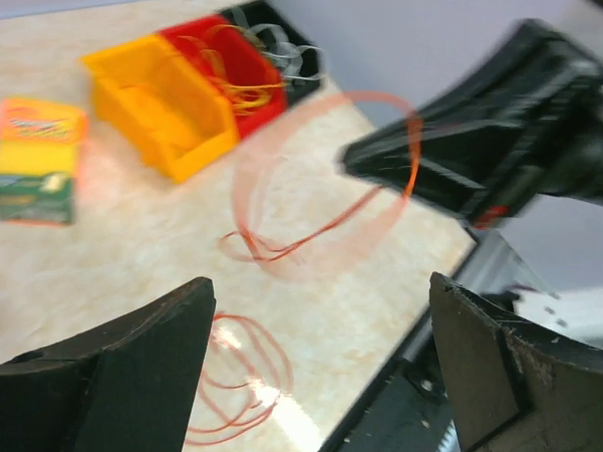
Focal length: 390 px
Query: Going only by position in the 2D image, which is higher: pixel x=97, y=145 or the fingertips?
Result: pixel x=97, y=145
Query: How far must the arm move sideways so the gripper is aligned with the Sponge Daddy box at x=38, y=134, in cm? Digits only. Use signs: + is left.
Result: 30.3
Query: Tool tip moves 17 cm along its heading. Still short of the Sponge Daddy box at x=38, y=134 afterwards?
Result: yes
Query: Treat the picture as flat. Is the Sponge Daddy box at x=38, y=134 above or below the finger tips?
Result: above
